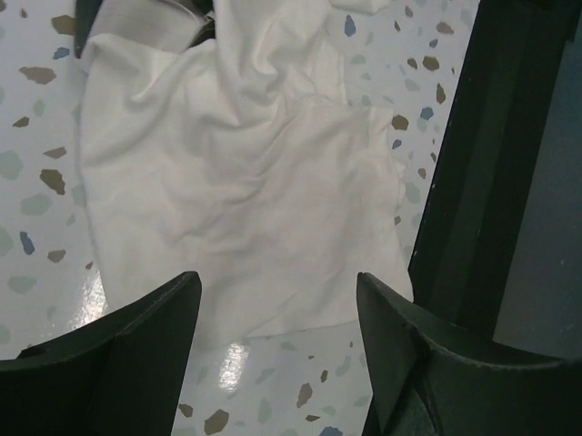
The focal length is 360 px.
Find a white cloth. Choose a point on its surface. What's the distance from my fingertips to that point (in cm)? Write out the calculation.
Where the fingertips would meet: at (277, 279), depth: about 14.8 cm
White cloth: at (231, 167), depth: about 26.5 cm
Ahead = object depth - fingertip depth = 26.5 - 14.8 = 11.7 cm
Right of the fingertips: about -4.1 cm
Down from the fingertips: about -6.4 cm
Total distance = sqrt(ahead^2 + right^2 + down^2) = sqrt(11.7^2 + (-4.1)^2 + (-6.4)^2) = 14.0 cm
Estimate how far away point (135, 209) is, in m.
0.261
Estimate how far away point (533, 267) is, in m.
0.367
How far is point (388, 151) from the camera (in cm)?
32.3
